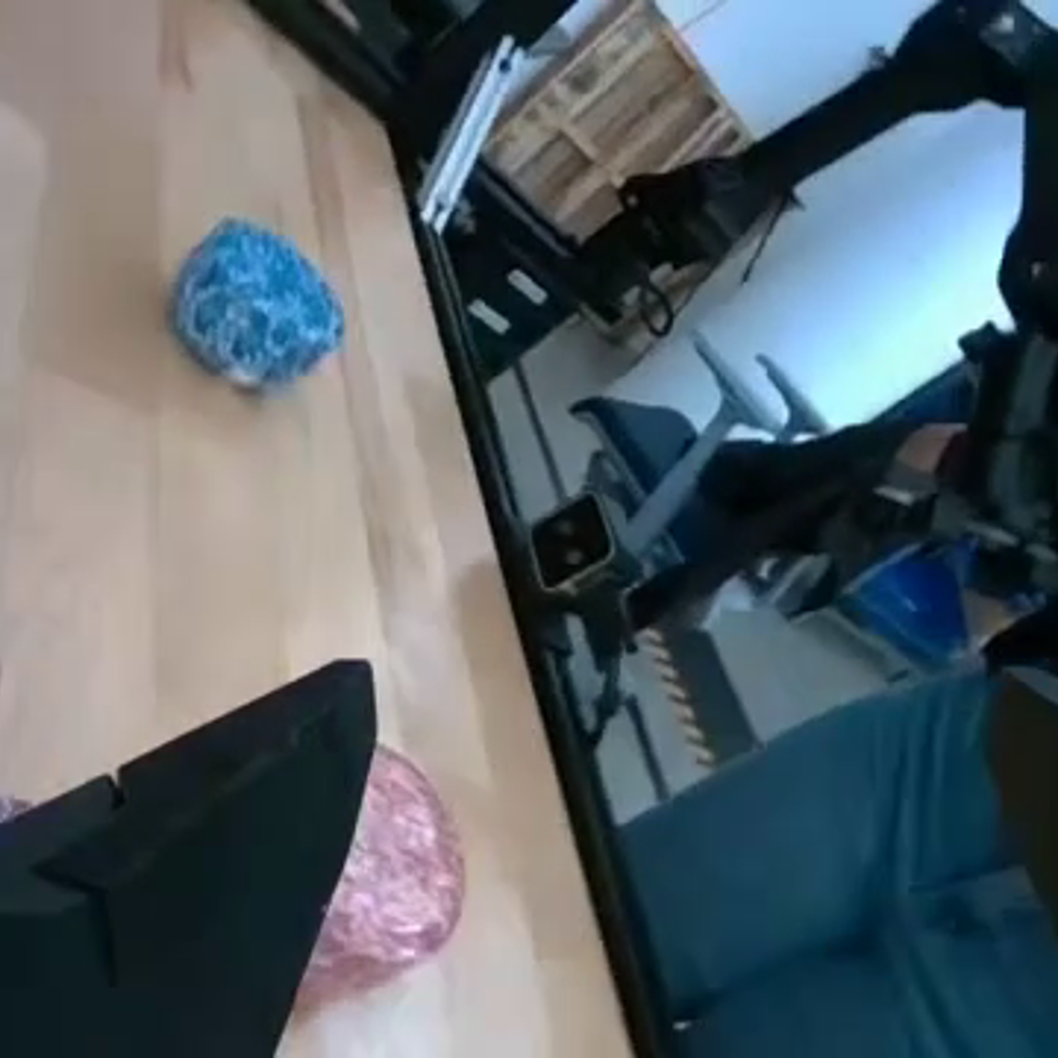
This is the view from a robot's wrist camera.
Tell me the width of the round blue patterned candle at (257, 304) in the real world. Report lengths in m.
I'd put it at 0.059 m.
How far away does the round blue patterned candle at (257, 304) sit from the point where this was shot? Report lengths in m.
0.354 m, roughly.
